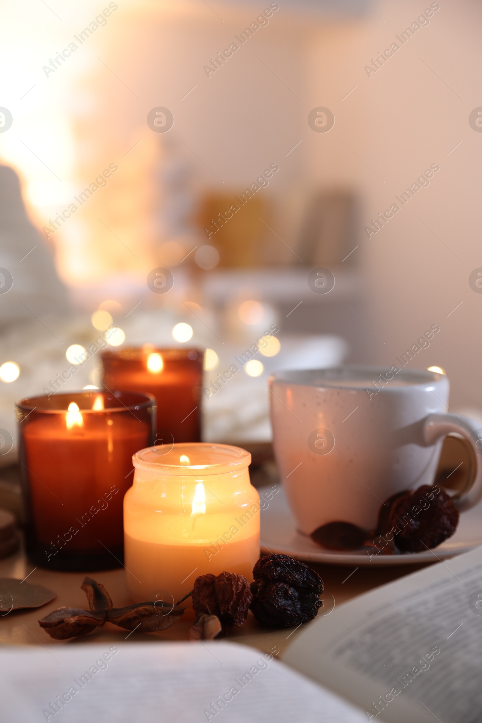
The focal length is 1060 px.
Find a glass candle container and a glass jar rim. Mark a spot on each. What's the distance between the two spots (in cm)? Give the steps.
Glass candle container: at (79, 473), depth ≈ 50.8 cm
Glass jar rim: at (87, 395), depth ≈ 54.9 cm
Difference in the image plane ≈ 3.7 cm
Depth difference = 54.9 − 50.8 = 4.1 cm
Straight-line distance = √(difference in the image plane² + depth difference²) = √(3.7² + 4.1²) = 5.5 cm
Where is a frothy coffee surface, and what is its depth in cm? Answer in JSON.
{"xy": [357, 378], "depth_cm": 59.2}
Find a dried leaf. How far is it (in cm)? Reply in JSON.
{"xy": [145, 616], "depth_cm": 45.3}
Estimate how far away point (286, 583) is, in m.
0.46
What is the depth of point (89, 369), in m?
0.89
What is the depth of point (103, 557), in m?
0.52
